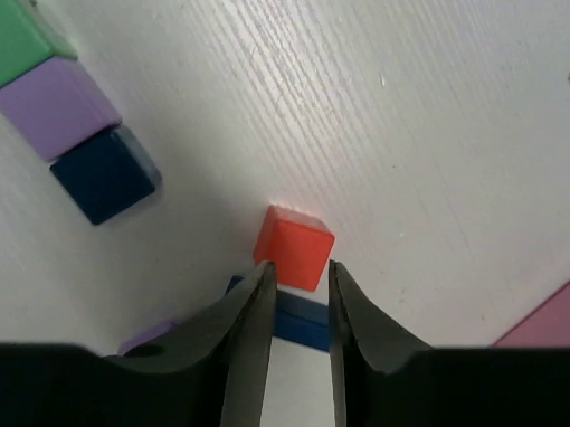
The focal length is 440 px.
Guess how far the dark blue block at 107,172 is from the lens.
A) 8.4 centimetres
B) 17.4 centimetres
B) 17.4 centimetres

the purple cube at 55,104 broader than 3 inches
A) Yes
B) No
B) No

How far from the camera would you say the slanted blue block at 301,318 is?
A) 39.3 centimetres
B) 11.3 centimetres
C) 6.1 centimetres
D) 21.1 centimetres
D) 21.1 centimetres

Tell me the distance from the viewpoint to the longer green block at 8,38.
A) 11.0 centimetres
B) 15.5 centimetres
B) 15.5 centimetres

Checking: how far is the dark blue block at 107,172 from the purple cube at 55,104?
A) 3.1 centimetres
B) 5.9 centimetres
A) 3.1 centimetres

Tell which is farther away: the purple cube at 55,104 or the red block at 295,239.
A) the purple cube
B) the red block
B) the red block

